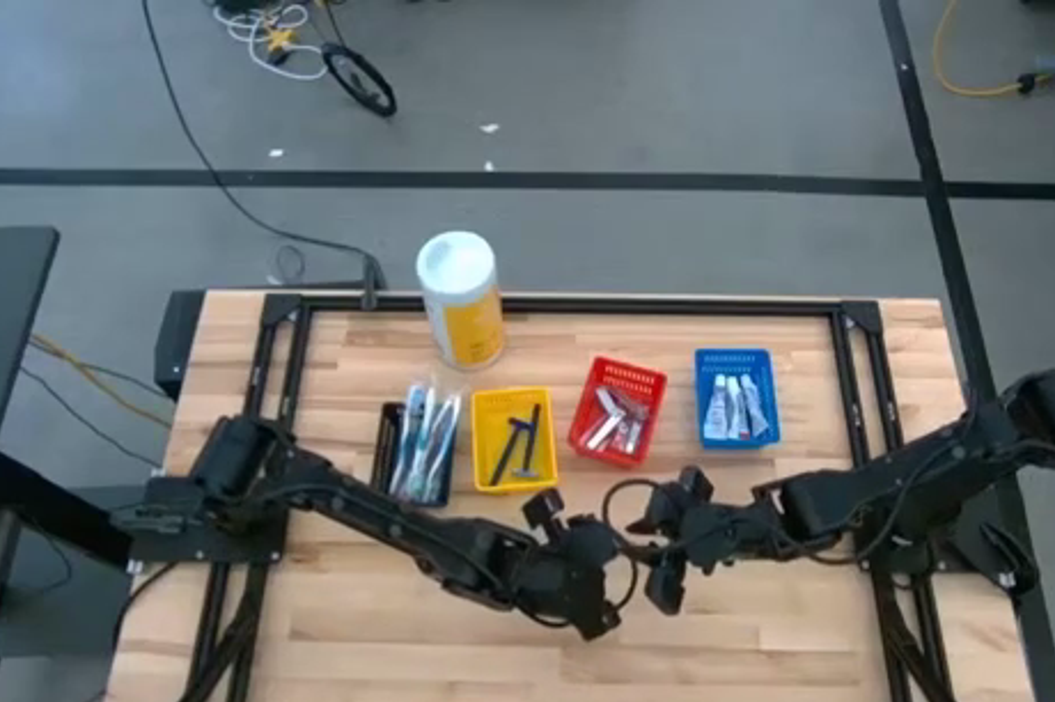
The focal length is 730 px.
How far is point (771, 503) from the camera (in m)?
0.763
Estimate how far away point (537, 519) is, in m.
0.884
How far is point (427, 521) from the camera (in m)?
0.720
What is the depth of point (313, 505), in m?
0.671
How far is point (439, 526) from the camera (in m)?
0.724
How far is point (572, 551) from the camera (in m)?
0.817
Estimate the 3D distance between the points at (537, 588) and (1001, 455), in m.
0.449
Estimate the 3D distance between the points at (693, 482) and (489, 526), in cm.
27.5
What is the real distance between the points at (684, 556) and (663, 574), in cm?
4.6
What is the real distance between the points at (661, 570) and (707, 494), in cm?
13.3
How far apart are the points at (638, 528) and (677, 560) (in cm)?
9.5
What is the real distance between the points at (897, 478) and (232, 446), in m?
0.637
